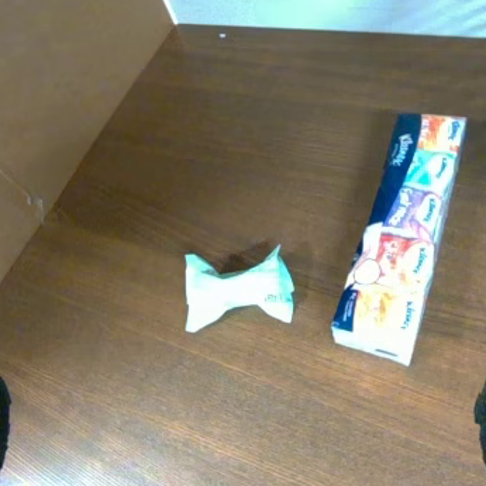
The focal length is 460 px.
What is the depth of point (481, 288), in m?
0.450
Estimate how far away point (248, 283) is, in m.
0.469
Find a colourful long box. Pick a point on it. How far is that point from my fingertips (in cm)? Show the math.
Where the fingertips would meet: pixel (252, 396), depth ≈ 9.5 cm
Colourful long box: pixel (376, 321), depth ≈ 40.5 cm
Ahead = object depth − fingertip depth = 40.5 − 9.5 = 31.0 cm
Right of the fingertips ≈ 10.7 cm
Down from the fingertips ≈ 4.4 cm
Distance = √(ahead² + right² + down²) = √(31.0² + 10.7² + 4.4²) = 33.1 cm
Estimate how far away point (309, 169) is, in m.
0.578
